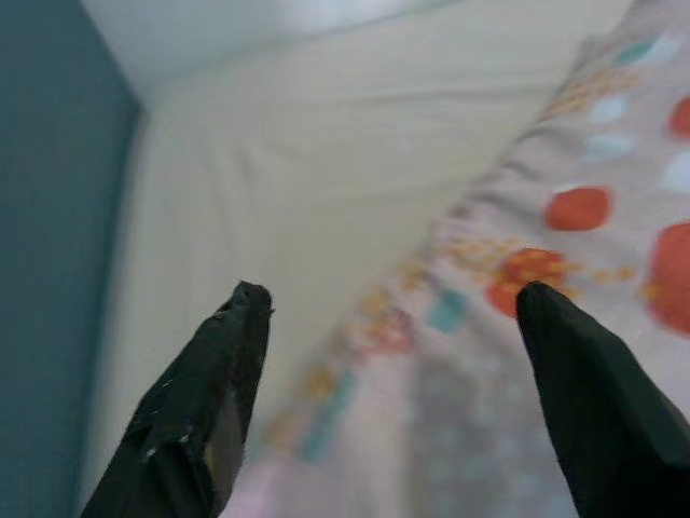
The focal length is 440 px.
Q: Camera distance of pixel (252, 206)?
A: 445mm
Q: how far is pixel (69, 430) from pixel (100, 31) in real life
A: 542mm
Q: Between pixel (148, 404) and pixel (312, 177), what's the distance?
A: 403mm
Q: What margin of depth does pixel (100, 31) have over pixel (148, 404)?
A: 537mm
